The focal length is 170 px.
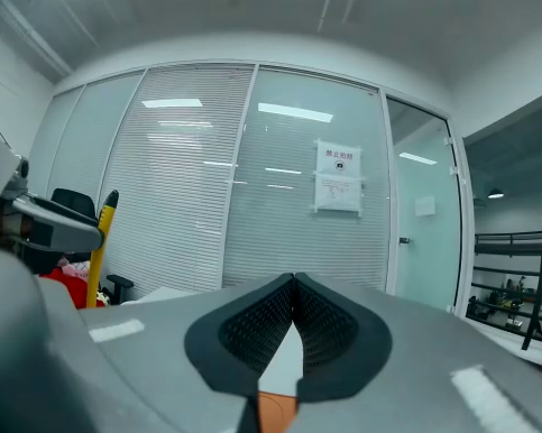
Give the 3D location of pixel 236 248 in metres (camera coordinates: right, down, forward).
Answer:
(-0.205, 0.189, 1.011)

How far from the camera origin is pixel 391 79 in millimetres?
1011

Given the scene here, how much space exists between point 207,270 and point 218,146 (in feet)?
2.533

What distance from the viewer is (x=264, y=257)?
3.299 ft

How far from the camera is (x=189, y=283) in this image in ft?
3.311

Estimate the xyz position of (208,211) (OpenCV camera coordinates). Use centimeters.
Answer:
(-37.9, -2.5, 101.9)

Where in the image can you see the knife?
(102,246)

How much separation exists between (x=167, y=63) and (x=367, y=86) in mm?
1775

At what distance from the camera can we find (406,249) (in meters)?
1.679

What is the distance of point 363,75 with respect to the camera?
1022mm

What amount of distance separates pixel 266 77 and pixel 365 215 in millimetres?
1249

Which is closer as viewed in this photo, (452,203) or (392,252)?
(392,252)

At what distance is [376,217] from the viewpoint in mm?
993

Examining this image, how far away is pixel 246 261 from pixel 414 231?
1.888 m

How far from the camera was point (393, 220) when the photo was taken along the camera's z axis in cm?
97.7

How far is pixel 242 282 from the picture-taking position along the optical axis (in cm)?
100.1
